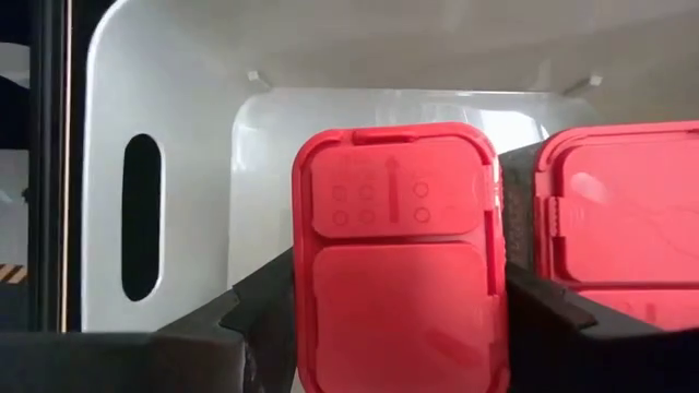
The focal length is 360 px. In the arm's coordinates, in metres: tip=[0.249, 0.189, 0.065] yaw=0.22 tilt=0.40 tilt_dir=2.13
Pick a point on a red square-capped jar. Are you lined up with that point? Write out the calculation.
Red square-capped jar: pixel (399, 262)
Spot straight below the gripper: (392, 258)
Offset right in the image ~ 0.002 m
Offset up in the image ~ 0.005 m
Image right, in the arm's axes = (cos(yaw), sin(yaw)) = (cos(0.22), sin(0.22)) = (0.976, 0.218)
Image up, in the arm's axes = (-sin(yaw), cos(yaw)) = (-0.218, 0.976)
Move = offset right * image right + offset up * image up = 0.002 * (0.976, 0.218) + 0.005 * (-0.218, 0.976) = (0.001, 0.005) m
New position = tip + move = (0.249, 0.189) + (0.001, 0.005) = (0.250, 0.194) m
Length of the move = sqrt(0.001**2 + 0.005**2) = 0.005 m
Lined up (within 0.02 m)? 0.005 < 0.02, so yes
